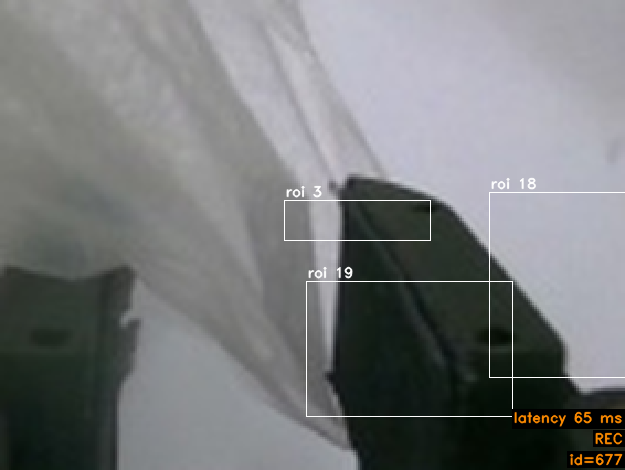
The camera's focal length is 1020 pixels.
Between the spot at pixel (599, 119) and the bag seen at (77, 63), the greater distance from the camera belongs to the spot at pixel (599, 119).
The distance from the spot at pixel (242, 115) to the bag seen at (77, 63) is 0.02 metres.
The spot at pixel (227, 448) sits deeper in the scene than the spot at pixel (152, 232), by 0.05 metres.
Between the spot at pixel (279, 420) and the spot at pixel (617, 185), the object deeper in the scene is the spot at pixel (617, 185).
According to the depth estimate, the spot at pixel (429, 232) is 0.09 metres from the camera.
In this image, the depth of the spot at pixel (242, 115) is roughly 0.11 metres.
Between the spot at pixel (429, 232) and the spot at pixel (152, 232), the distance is 0.03 metres.
